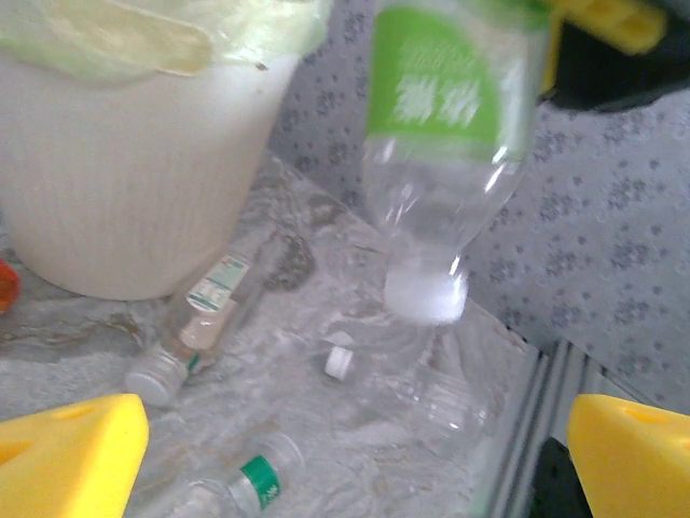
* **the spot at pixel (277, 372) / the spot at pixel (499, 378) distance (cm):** 29
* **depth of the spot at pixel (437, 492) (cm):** 39
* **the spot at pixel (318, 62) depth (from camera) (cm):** 71
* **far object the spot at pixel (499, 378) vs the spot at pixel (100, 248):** spot at pixel (499, 378)
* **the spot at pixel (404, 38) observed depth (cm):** 14
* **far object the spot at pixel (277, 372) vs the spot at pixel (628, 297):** spot at pixel (628, 297)
